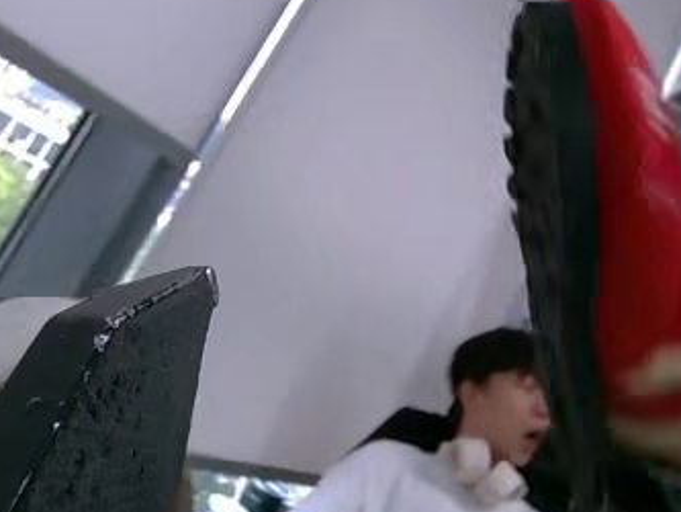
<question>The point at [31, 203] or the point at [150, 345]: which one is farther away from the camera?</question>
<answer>point at [31, 203]</answer>
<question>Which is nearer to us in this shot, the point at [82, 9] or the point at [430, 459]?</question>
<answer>point at [82, 9]</answer>
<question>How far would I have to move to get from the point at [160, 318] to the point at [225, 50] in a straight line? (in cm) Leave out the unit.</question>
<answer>120.8</answer>
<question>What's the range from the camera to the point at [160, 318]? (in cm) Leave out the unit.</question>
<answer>8.5</answer>
